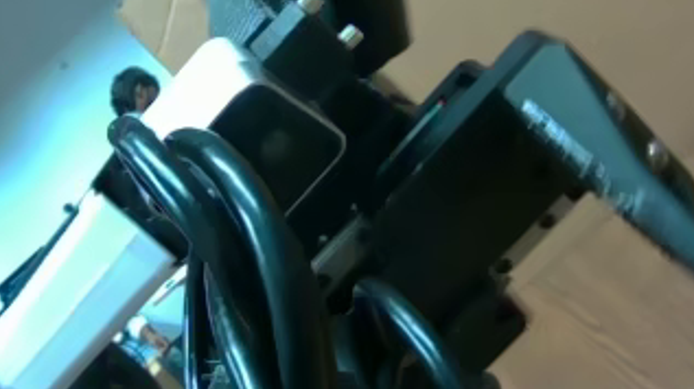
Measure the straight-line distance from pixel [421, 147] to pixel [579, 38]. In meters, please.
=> Approx. 0.851 meters.
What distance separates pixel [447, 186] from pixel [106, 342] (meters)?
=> Approx. 0.244 meters.
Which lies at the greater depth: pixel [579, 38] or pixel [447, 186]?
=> Pixel [579, 38].
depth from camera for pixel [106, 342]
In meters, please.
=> Approx. 0.374 meters.
